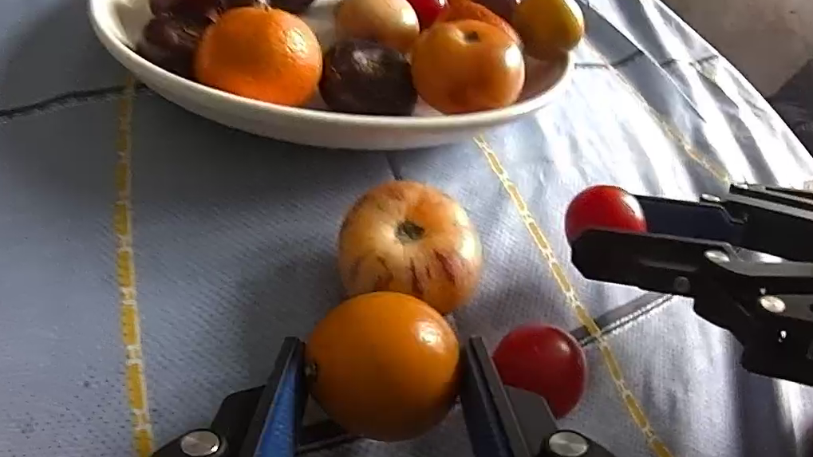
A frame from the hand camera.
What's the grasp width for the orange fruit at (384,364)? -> 3.4 cm.
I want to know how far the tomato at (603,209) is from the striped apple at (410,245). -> 7.0 cm.
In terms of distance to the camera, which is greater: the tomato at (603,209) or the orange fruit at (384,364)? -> The tomato.
